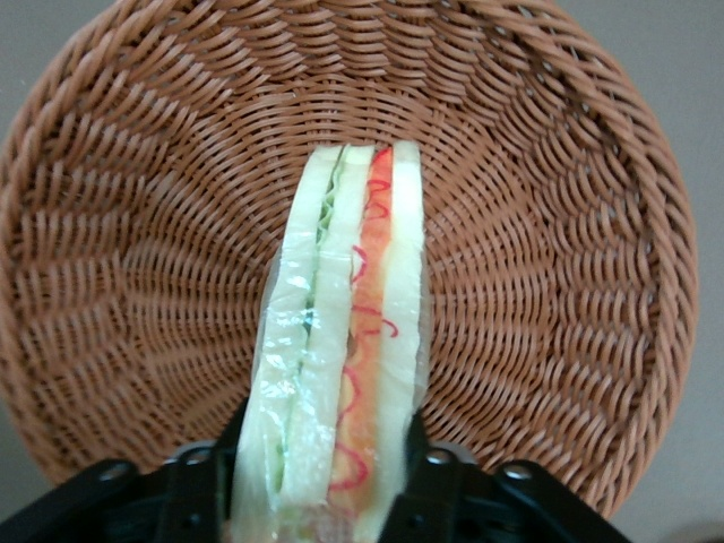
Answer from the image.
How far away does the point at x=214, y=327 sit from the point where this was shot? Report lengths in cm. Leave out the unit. 22.6
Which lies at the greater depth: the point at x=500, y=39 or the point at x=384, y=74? point at x=384, y=74
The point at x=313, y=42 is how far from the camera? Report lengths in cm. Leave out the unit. 18.4
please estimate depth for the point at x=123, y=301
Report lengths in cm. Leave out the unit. 22.7
